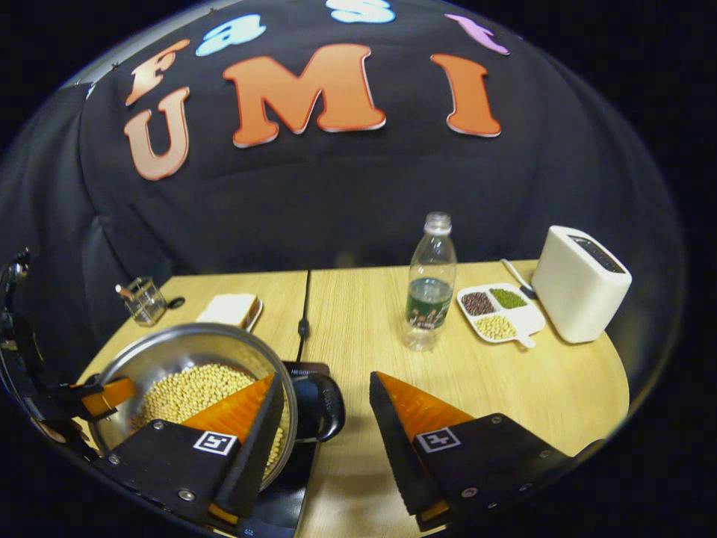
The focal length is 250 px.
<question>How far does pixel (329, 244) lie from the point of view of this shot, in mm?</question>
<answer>approximately 636 millimeters</answer>
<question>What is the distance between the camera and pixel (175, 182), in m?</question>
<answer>approximately 0.461 meters</answer>
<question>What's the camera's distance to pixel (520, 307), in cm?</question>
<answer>approximately 39.5 centimeters</answer>
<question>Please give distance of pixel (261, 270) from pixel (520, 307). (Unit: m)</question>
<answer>approximately 0.671 meters</answer>
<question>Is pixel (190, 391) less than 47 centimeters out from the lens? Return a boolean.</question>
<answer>true</answer>
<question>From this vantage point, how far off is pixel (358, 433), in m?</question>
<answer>approximately 0.226 meters</answer>
